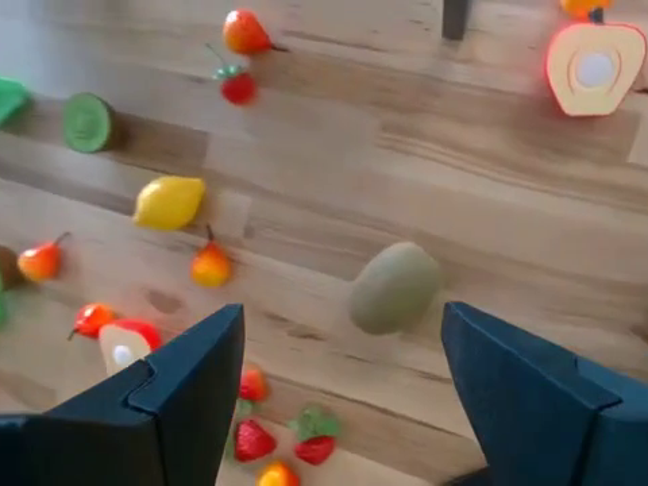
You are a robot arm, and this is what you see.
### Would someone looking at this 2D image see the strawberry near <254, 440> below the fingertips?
Yes.

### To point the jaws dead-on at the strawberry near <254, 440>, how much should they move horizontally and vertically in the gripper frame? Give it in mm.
Go 55mm left and 211mm down.

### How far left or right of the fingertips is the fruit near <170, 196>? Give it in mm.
Estimate: 121mm left.

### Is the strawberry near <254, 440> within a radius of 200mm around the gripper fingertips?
No

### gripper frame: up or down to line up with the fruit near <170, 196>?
Move down.

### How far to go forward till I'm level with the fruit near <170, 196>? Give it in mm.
238mm or so.

